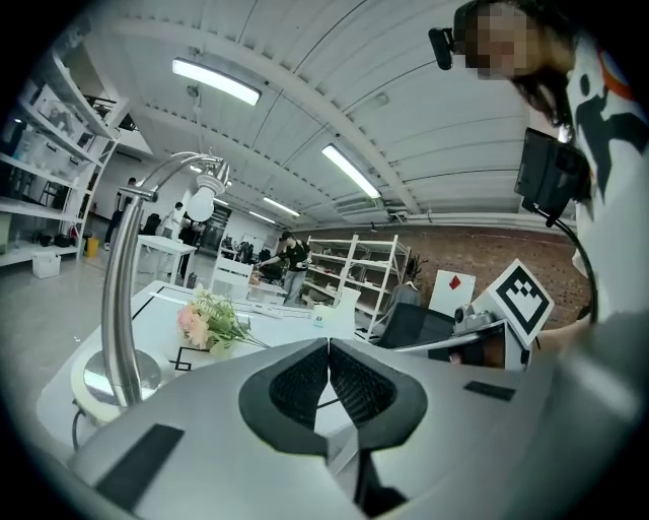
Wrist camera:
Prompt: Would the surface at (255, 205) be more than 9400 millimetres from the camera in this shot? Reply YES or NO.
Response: NO

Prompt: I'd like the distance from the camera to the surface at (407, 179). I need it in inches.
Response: 89

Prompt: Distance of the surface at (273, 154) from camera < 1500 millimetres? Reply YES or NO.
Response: NO

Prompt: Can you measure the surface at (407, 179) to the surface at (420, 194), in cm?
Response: 46

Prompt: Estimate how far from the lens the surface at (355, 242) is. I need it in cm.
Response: 322

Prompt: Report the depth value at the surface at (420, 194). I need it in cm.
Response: 248

